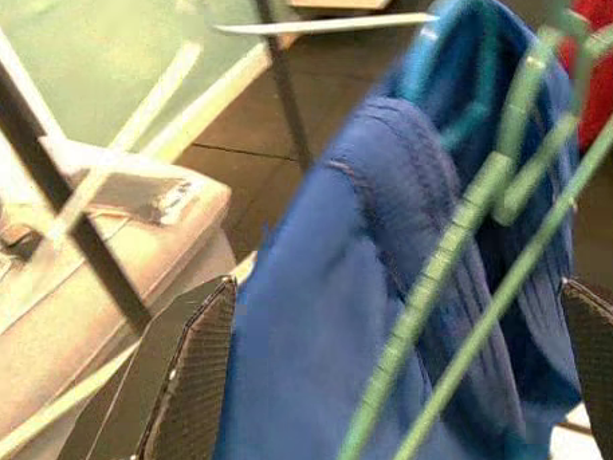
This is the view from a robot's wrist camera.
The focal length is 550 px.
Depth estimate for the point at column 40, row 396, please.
67.4 cm
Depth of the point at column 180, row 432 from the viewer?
7.8 cm
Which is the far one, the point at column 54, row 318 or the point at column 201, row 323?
the point at column 54, row 318
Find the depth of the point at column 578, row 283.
10.4 cm
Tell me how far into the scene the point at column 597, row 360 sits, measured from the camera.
9.2 cm
